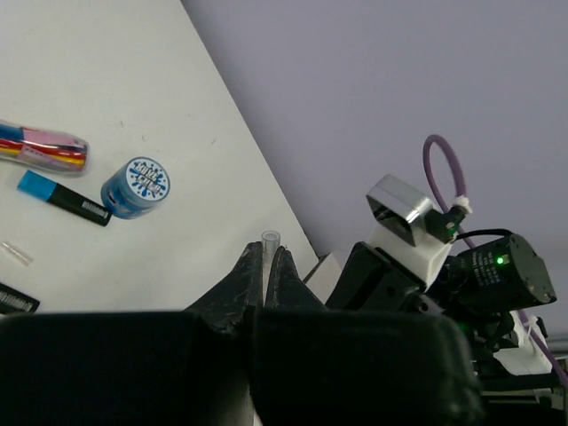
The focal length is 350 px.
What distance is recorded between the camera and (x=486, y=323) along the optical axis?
31.5 centimetres

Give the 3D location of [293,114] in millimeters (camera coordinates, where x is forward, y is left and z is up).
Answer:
(752, -20, 219)

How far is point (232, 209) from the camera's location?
2.134 feet

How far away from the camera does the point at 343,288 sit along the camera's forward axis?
264 mm

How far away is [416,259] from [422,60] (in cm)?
48.5

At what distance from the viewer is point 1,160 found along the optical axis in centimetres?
39.2

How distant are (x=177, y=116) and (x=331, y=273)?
1.573 feet

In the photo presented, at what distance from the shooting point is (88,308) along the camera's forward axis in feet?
1.347

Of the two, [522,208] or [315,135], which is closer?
[522,208]

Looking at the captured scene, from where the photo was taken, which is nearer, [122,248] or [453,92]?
[122,248]

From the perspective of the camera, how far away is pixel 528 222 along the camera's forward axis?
0.616 metres

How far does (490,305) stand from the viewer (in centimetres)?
28.5

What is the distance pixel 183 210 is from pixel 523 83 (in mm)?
575

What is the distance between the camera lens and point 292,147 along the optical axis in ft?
2.567

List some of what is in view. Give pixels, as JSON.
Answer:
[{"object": "small clear stub", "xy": [270, 238]}]

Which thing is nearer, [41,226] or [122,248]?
[41,226]

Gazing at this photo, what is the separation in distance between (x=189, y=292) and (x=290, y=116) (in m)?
0.434

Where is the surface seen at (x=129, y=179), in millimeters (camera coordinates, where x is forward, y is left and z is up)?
(428, 191, 45)
